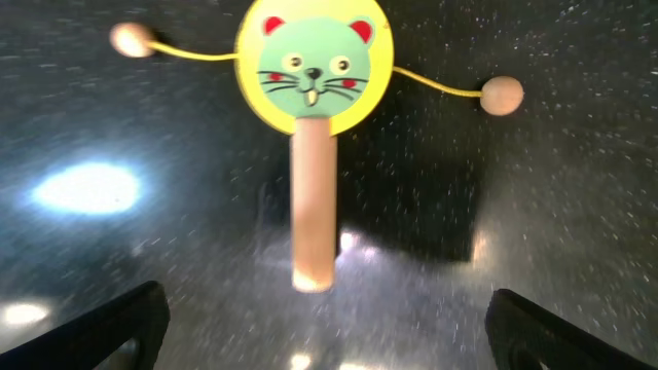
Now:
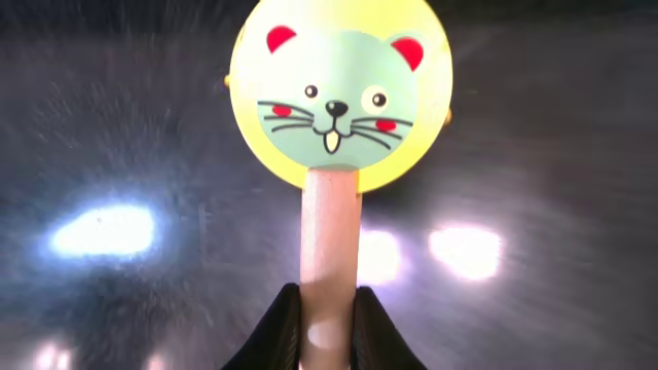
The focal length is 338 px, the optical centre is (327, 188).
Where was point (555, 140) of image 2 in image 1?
out of view
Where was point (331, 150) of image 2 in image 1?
moved
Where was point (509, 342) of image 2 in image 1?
out of view
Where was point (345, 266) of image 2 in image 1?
moved
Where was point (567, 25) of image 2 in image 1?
out of view
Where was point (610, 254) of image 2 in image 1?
out of view
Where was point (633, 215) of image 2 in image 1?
out of view
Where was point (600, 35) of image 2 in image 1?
out of view
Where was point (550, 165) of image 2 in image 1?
out of view
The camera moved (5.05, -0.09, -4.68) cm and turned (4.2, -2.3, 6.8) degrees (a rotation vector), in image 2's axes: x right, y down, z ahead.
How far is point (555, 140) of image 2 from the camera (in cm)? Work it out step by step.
In image 1: out of view, so can't triangulate
Depth ≈ 14.4 cm
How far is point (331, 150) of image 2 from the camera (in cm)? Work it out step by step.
In image 1: it moved, so can't triangulate
Depth ≈ 7.8 cm
